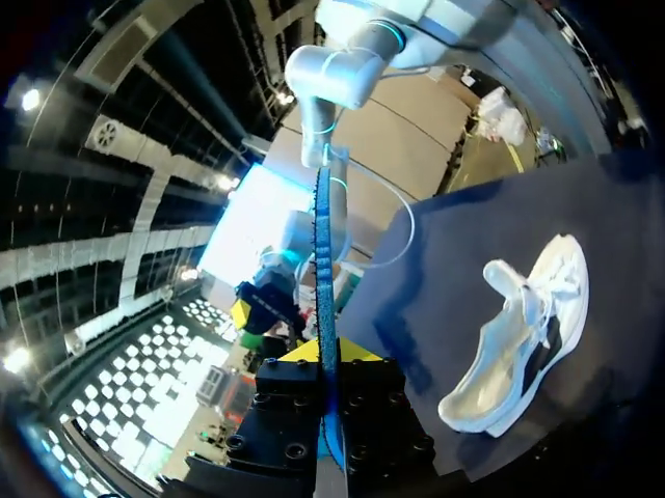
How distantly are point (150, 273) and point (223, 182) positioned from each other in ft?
11.994

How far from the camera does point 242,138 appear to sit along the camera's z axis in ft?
18.274

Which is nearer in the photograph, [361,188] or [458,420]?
[458,420]

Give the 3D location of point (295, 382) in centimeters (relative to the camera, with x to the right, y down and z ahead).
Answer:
(-1.3, 4.7, 7.0)

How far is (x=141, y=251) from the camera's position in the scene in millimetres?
4051

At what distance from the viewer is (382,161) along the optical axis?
214.5 centimetres

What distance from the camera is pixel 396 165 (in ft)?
7.100

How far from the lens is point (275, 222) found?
1.767 metres

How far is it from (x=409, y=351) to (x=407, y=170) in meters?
2.172

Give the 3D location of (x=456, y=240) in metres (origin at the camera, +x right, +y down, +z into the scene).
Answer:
(0.329, -0.037, 0.507)

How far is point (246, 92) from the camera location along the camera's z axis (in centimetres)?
430.7

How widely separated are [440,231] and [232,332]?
7.839 metres

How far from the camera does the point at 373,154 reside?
2.123 metres

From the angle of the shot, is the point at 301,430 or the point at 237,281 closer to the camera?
the point at 301,430

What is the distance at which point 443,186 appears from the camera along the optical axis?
2.262 m

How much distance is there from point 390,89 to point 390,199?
54.01 inches

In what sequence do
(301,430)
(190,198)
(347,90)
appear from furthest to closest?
(190,198)
(347,90)
(301,430)

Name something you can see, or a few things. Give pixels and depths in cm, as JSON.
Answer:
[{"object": "insole", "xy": [324, 301], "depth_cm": 9.0}]
